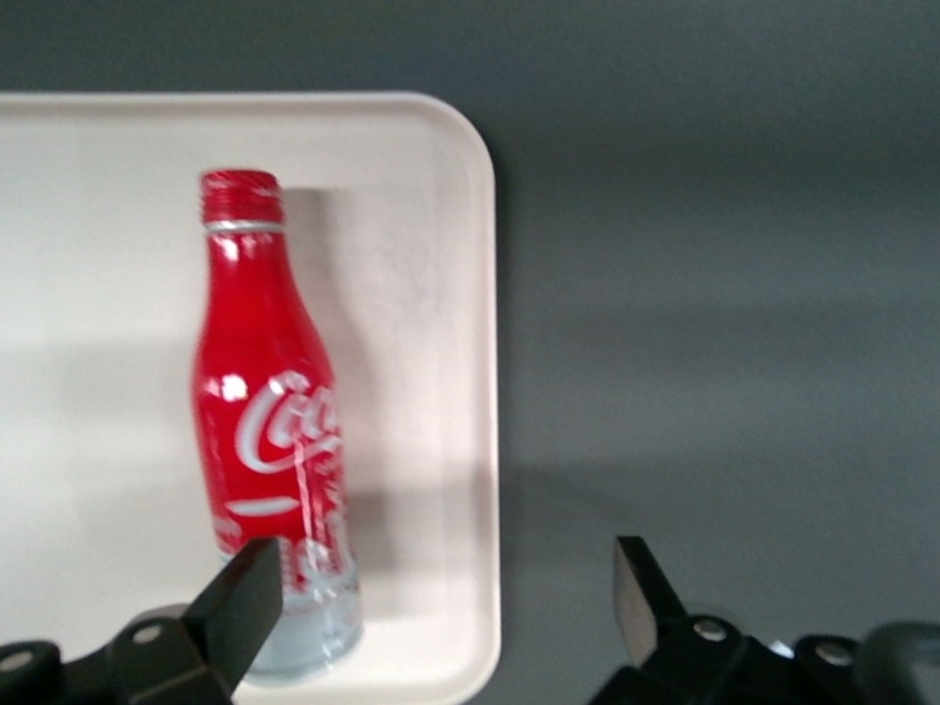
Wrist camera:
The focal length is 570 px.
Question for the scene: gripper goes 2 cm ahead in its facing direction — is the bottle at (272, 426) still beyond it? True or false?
true
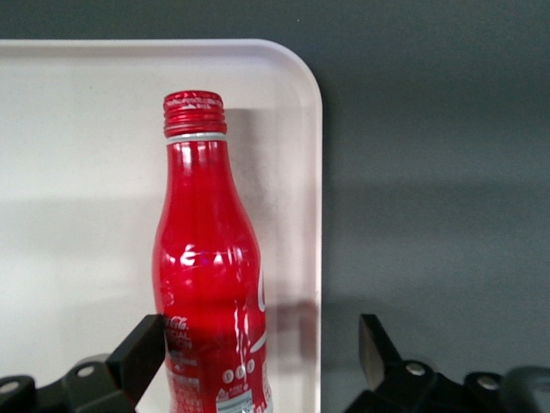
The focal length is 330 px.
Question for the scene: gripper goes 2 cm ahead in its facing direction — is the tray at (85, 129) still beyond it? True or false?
true
